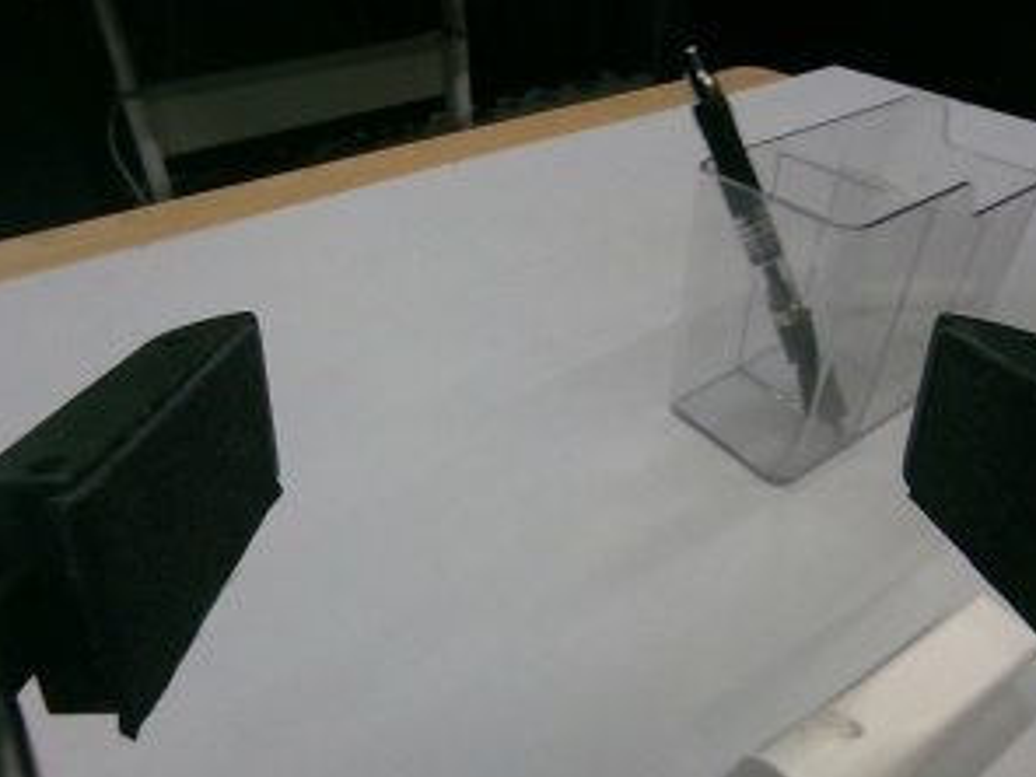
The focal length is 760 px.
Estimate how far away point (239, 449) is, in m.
0.084
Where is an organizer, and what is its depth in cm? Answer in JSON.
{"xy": [852, 299], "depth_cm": 22.7}
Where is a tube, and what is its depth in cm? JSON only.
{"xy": [897, 708], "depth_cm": 18.4}
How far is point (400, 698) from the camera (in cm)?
21.2
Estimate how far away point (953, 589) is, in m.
0.238
